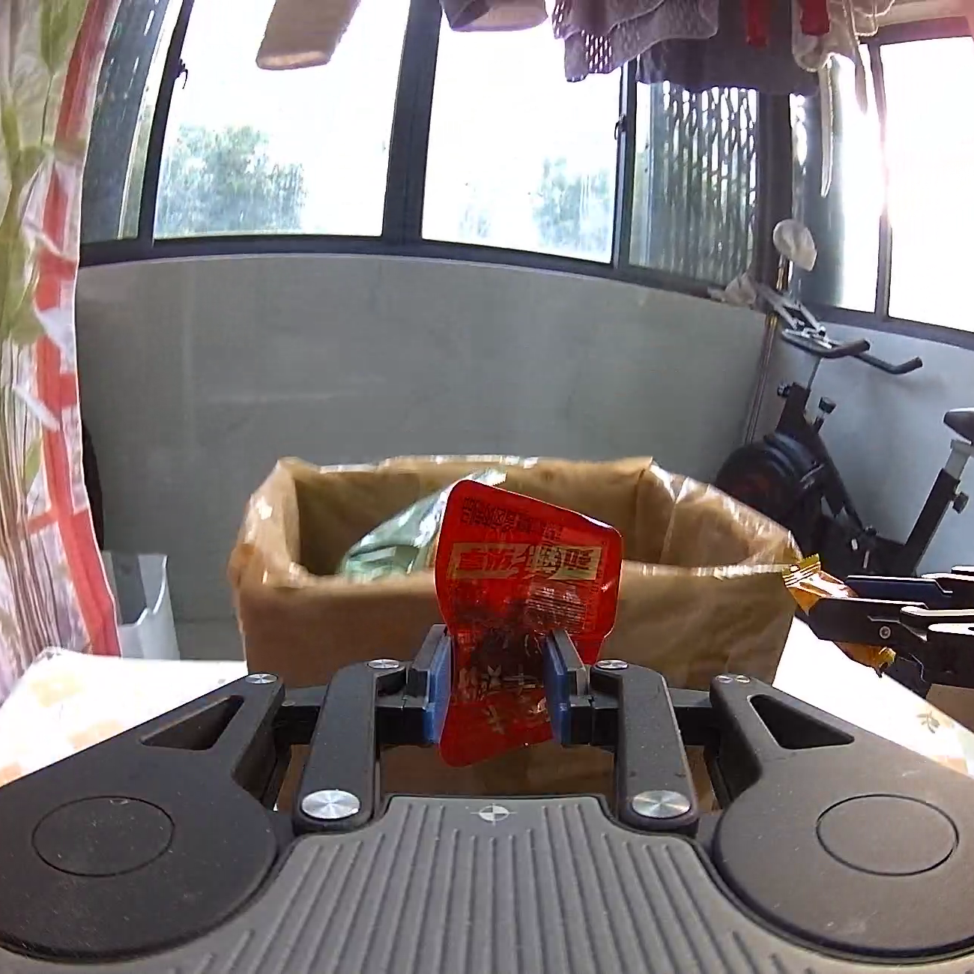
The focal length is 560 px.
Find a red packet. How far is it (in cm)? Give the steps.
Position in the image: (525, 569)
Opposite edges: (507, 750), (535, 499)
Size in the image = √((535 - 507)² + (750 - 499)²) = 253 px
True size ≈ 6.9 cm
Depth = focal length × true size / size in the image = 560 × 6.9 / 253 = 15.3 cm
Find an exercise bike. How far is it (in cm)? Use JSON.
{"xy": [787, 475], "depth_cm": 153.2}
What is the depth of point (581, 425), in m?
1.70
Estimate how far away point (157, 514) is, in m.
1.29
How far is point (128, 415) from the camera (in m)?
1.18
